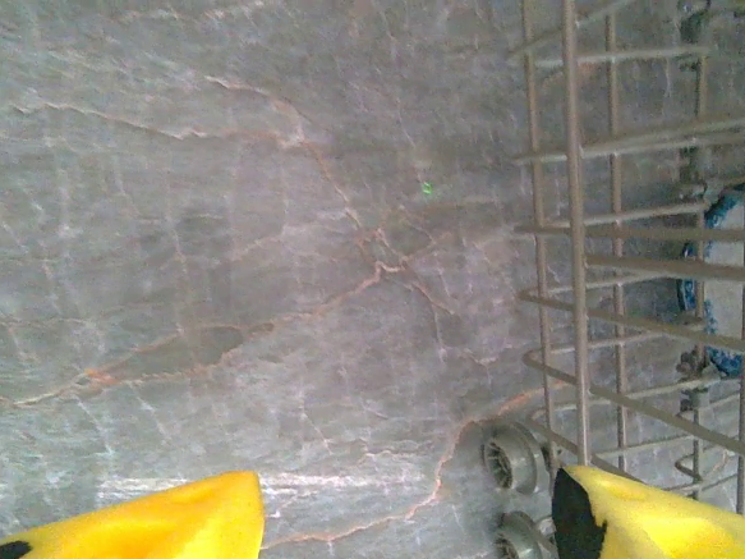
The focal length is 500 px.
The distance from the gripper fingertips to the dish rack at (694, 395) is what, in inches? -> 11.4 inches
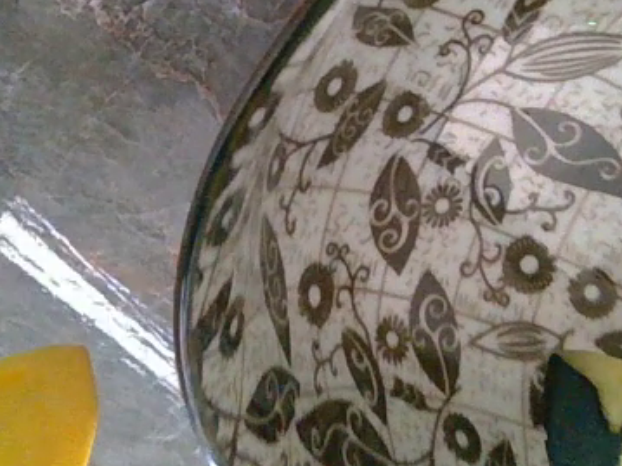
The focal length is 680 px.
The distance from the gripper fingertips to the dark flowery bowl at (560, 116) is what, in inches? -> 2.5 inches
